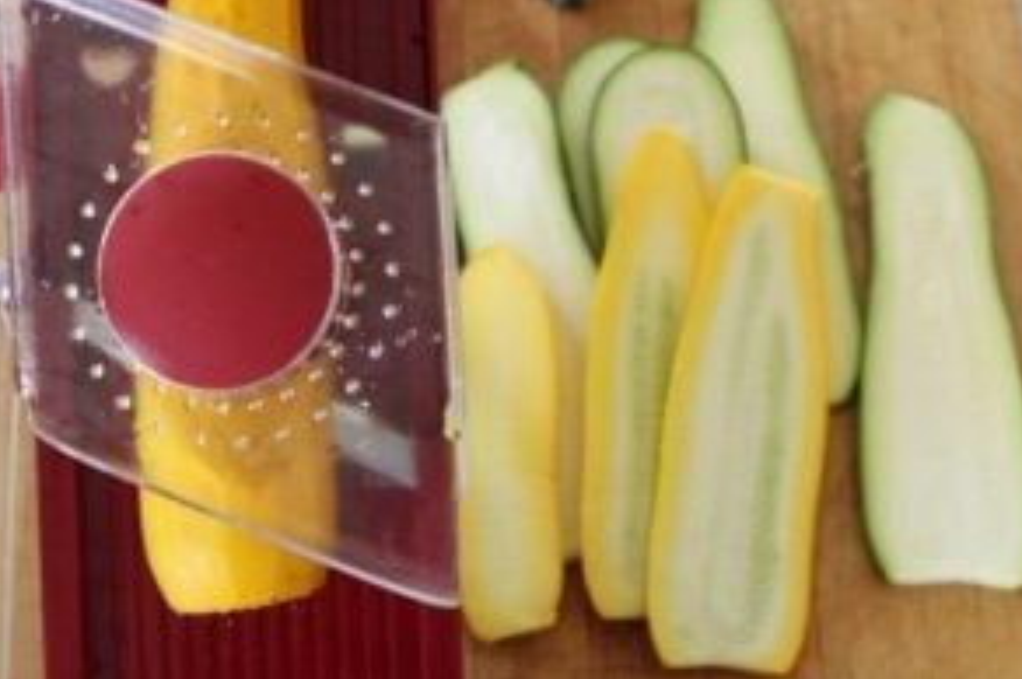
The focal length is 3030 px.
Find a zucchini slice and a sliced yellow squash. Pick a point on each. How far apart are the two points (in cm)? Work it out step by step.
Zucchini slice: at (743, 439), depth: about 93.7 cm
Sliced yellow squash: at (232, 428), depth: about 80.8 cm
Difference across the image: about 15.5 cm
Depth difference = 93.7 - 80.8 = 12.9 cm
Total distance = sqrt(difference across the image^2 + depth difference^2) = sqrt(15.5^2 + 12.9^2) = 20.2 cm
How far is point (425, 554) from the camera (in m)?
0.83
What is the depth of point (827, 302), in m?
0.96
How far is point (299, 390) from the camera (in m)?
0.81
